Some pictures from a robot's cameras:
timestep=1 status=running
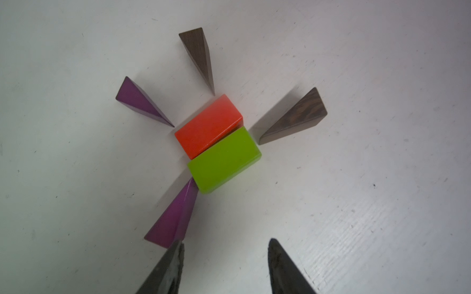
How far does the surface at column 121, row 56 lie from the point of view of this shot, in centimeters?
22.1
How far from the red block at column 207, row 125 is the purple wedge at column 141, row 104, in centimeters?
7.3
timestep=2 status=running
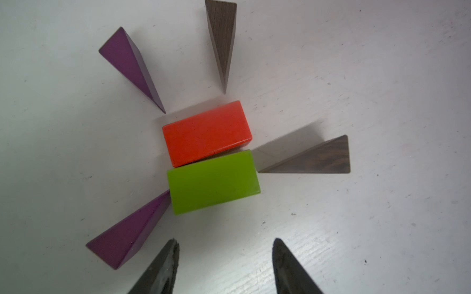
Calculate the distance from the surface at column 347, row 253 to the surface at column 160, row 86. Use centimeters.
20.5
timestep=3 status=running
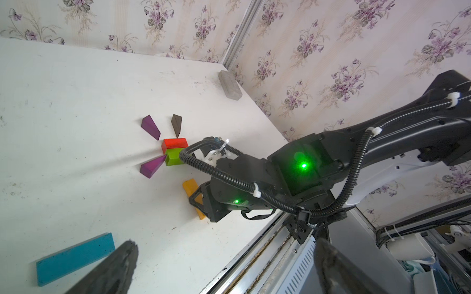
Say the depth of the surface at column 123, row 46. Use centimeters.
62.8
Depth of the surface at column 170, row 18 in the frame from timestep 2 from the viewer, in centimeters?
16.9
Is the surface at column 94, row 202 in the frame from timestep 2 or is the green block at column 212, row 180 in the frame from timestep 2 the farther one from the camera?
surface at column 94, row 202 in the frame from timestep 2
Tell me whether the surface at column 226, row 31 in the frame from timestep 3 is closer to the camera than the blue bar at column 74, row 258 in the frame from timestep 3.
No.
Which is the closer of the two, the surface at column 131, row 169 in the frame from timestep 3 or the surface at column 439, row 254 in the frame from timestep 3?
surface at column 131, row 169 in the frame from timestep 3
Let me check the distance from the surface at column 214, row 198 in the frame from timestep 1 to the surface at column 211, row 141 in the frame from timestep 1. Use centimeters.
5.5
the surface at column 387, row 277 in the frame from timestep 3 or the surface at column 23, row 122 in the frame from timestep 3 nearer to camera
surface at column 23, row 122 in the frame from timestep 3
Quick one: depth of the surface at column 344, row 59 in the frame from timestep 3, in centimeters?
70.9
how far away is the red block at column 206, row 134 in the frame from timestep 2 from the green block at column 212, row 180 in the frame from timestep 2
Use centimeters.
3.1
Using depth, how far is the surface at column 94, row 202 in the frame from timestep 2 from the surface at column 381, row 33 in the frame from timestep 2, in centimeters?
29.3
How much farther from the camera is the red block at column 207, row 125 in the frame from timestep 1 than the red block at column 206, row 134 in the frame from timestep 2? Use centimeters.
3.6
